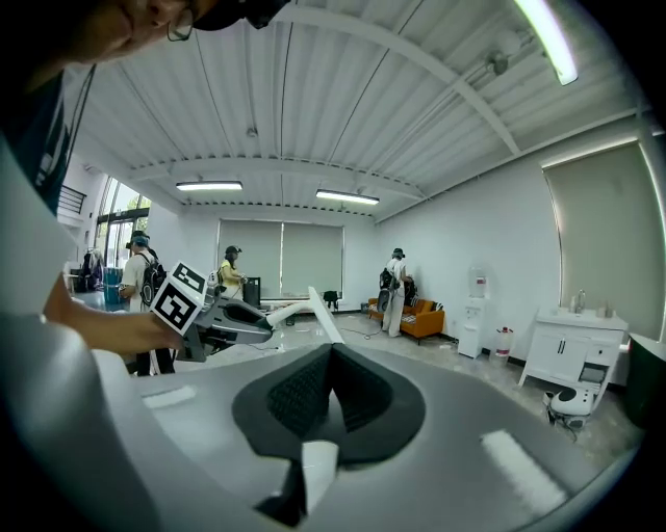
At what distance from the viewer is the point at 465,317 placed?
1934mm

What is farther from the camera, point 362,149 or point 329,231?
point 329,231

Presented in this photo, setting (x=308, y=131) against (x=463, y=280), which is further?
(x=463, y=280)

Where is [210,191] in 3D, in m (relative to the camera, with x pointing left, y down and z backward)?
(2.891, -1.718, -2.996)

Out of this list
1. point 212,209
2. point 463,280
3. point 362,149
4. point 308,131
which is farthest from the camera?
point 212,209

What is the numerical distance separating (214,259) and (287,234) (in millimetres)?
2218

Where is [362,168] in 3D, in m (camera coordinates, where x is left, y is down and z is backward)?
(-0.529, -1.684, -2.512)

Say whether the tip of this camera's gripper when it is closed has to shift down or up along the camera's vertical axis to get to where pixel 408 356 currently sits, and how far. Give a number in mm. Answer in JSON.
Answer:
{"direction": "down", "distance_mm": 1389}

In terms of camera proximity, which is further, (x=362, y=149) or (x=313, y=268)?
(x=313, y=268)

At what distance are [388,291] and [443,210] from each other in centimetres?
201.8

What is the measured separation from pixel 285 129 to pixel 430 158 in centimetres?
221.3

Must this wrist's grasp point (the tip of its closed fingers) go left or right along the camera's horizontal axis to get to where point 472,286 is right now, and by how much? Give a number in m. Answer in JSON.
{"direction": "right", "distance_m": 2.167}

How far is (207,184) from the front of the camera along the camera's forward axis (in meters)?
2.107

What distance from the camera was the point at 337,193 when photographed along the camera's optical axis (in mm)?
2723

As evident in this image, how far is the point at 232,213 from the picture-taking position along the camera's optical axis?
12.985 ft

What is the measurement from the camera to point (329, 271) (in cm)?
479.1

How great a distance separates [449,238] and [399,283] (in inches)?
52.70

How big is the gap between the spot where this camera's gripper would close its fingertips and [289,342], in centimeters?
299.4

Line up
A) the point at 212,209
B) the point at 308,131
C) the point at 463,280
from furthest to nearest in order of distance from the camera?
1. the point at 212,209
2. the point at 463,280
3. the point at 308,131

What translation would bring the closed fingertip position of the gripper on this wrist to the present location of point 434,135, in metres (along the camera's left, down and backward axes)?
(-1.374, -1.783, -1.437)

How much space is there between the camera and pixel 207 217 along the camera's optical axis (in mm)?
3756

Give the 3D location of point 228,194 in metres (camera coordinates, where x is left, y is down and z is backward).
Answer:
(2.548, -1.695, -3.265)

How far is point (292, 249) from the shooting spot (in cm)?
452.5

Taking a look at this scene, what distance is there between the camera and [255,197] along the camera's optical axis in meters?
3.616

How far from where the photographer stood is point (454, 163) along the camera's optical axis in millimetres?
2006

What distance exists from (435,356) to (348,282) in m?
3.201

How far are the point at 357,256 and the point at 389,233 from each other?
47.76 inches
